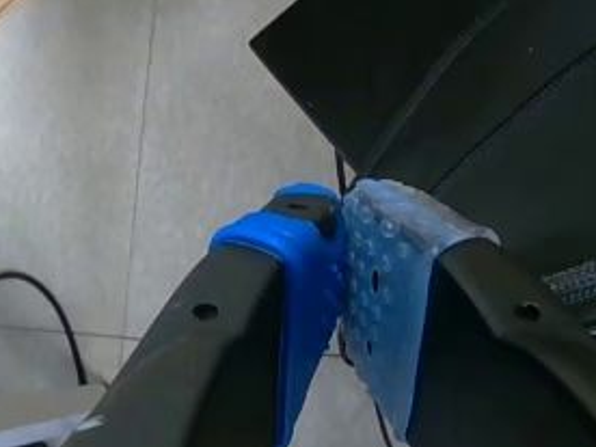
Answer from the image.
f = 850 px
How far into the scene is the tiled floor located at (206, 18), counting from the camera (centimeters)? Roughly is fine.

Close to 90 cm.

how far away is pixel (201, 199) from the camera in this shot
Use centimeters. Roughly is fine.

It's roughly 88 cm from the lens.

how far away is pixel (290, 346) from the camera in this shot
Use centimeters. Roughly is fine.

Maybe 10 cm.

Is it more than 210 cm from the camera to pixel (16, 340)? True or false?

false

